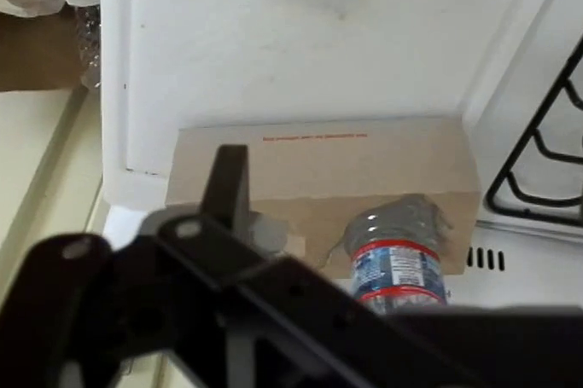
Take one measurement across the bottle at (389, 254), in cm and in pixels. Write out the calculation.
Physical size ~ 6.4 cm
Endpoints: (351, 261), (440, 246)
Size in the image = sqrt((440 - 351)**2 + (261 - 246)**2) = 90 px
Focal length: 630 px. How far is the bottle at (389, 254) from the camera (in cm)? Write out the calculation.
Distance from the camera = focal length * physical size / size in the image = 630 * 6.4 / 90 = 44.8 cm
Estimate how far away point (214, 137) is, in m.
0.474
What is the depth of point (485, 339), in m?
0.090
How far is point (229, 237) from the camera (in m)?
0.113
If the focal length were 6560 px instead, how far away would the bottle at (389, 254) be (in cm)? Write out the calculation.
Distance from the camera = focal length * physical size / size in the image = 6560 * 6.4 / 90 = 466.5 cm
